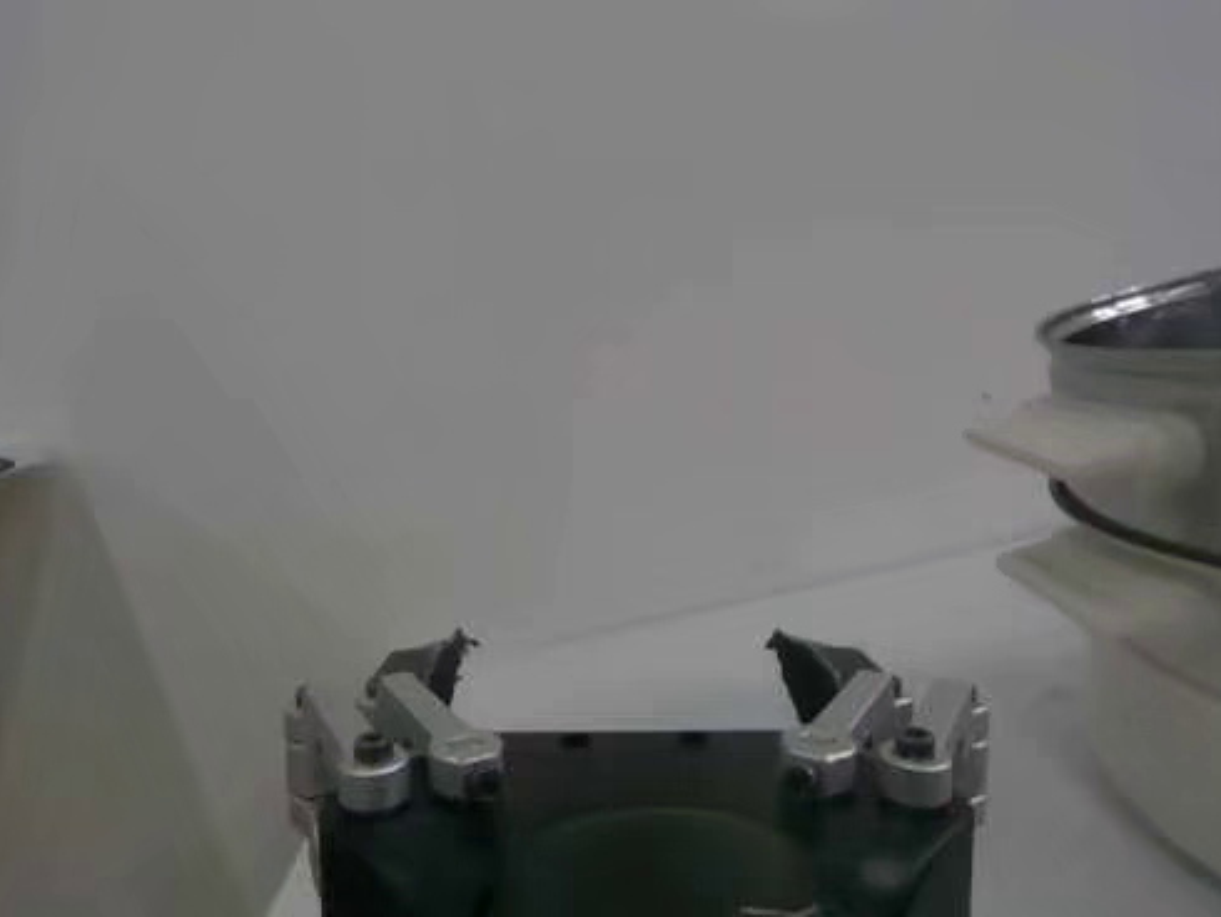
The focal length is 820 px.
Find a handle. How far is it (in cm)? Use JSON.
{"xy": [1085, 439], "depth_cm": 28.6}
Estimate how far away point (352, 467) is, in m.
0.666
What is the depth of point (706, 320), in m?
0.660
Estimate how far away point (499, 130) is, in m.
0.615
